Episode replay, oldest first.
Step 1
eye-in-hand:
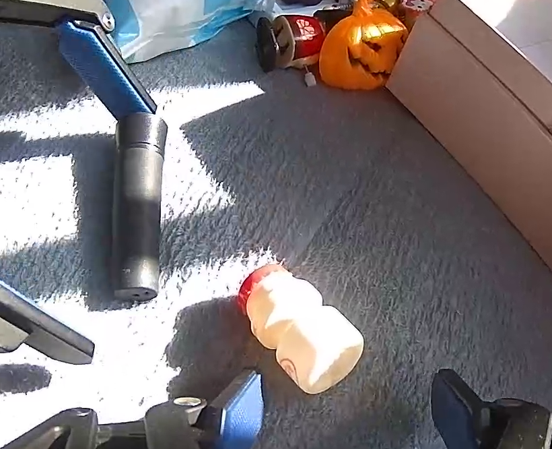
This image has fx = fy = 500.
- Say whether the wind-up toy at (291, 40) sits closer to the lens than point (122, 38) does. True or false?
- False
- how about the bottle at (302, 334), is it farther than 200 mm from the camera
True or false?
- False
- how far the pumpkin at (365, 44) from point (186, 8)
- Just about 90 mm.
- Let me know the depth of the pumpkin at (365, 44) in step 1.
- 238 mm or so.
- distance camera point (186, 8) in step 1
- It's about 224 mm away.
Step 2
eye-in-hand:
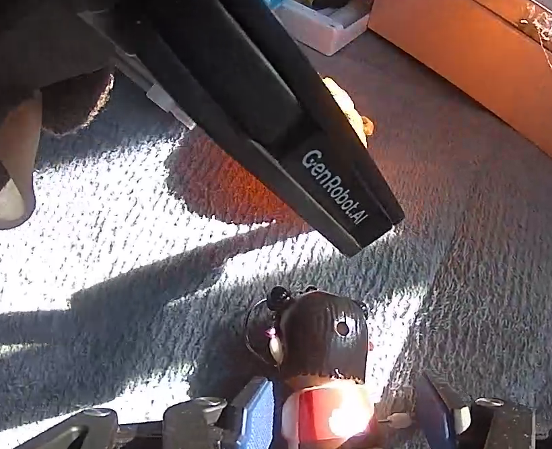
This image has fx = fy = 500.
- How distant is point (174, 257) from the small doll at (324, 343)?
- approx 74 mm
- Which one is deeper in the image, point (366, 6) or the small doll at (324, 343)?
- Point (366, 6), by depth.
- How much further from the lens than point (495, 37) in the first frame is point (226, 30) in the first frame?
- Point (226, 30) in the first frame is farther by 84 mm.
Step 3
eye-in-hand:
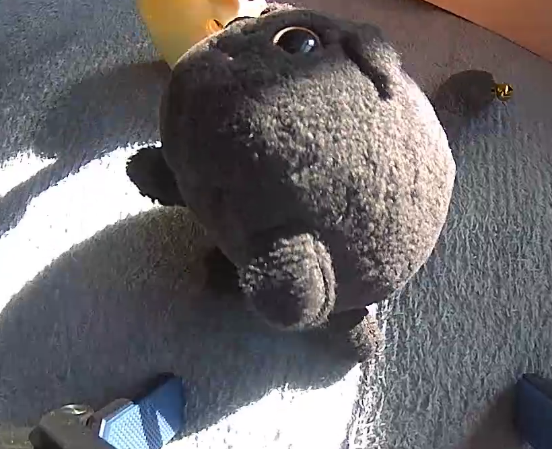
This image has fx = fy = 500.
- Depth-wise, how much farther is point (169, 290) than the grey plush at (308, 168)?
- It's 53 mm farther away.
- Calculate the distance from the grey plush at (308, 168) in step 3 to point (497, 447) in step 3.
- Around 95 mm.
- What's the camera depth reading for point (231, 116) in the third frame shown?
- Its depth is about 100 mm.
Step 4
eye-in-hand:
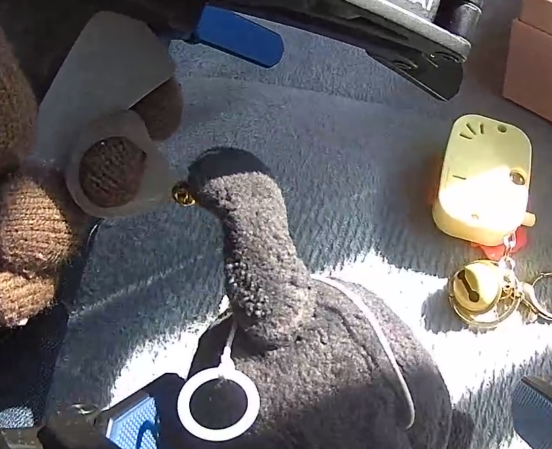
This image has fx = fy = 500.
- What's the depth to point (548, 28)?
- That's 196 mm.
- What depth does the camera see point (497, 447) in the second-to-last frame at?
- 122 mm.
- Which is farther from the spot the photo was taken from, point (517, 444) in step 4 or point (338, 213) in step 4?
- It's point (338, 213) in step 4.
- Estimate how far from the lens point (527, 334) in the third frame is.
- Estimated at 138 mm.
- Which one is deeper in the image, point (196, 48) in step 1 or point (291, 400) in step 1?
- Looks like point (196, 48) in step 1.
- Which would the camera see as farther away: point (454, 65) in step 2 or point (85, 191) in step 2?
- Farther: point (454, 65) in step 2
